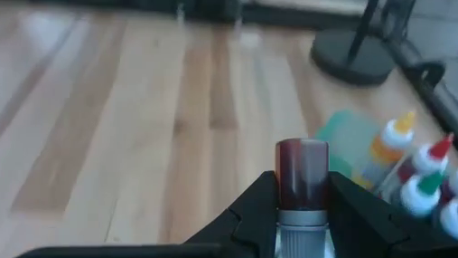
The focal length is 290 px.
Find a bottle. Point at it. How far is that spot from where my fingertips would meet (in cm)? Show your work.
Where the fingertips would meet: pixel (300, 182), depth: about 10.9 cm
Bottle: pixel (391, 143), depth: about 29.0 cm
Forward = object depth - fingertip depth = 29.0 - 10.9 = 18.1 cm
Right of the fingertips: about 10.8 cm
Down from the fingertips: about -0.7 cm
Distance = sqrt(forward^2 + right^2 + down^2) = sqrt(18.1^2 + 10.8^2 + (-0.7)^2) = 21.1 cm
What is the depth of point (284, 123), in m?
0.410
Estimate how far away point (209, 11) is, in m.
0.559
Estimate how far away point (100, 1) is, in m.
0.532
